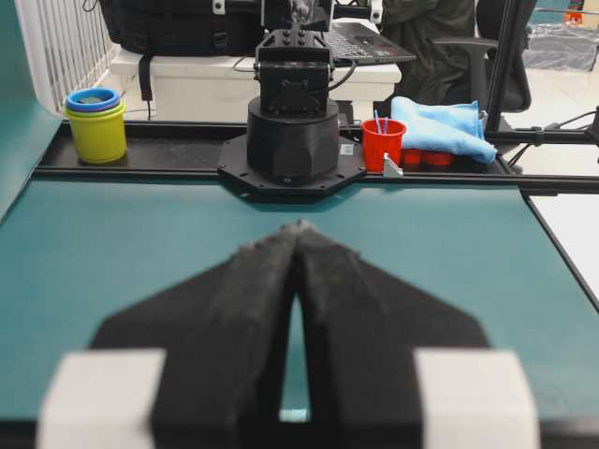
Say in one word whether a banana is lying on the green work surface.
No
What distance is the red cup near (384, 142) from the camera at?
Roughly 0.757m
Which is the closer of the two, point (371, 219) or point (582, 50)?
Point (371, 219)
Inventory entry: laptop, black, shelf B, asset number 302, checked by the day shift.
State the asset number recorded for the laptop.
The laptop's asset number is 302.
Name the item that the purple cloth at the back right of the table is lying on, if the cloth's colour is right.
The cloth is light blue, not purple.
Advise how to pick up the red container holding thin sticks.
Keep it upright and grip gently.
How far away does point (21, 224) sit from the point where this was shot?
Roughly 0.658m
How distant is point (371, 219) from the red cup near (384, 142)?
Roughly 0.125m
